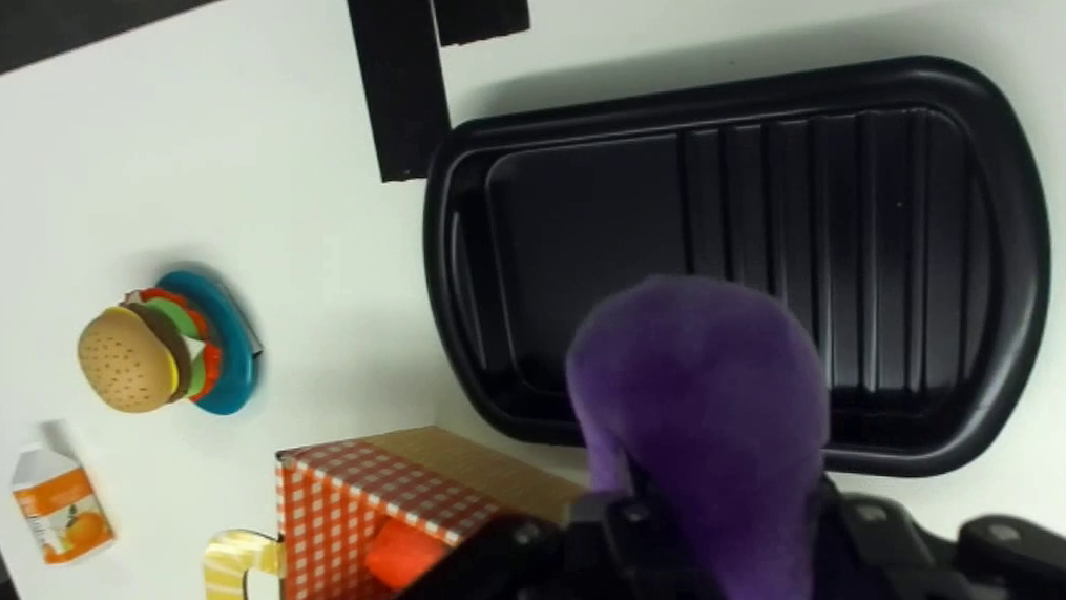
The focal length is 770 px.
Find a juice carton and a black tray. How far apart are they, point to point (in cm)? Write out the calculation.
Juice carton: at (63, 504), depth ~ 64.6 cm
Black tray: at (1017, 263), depth ~ 27.0 cm
Offset across the image ~ 59.4 cm
Depth offset = 64.6 - 27.0 = 37.6 cm
Straight-line distance = sqrt(offset across the image**2 + depth offset**2) = sqrt(59.4**2 + 37.6**2) = 70.3 cm
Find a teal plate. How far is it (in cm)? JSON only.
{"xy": [237, 340], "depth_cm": 49.5}
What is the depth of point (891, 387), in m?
0.320
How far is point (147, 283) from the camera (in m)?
0.533
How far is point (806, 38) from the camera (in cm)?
29.4
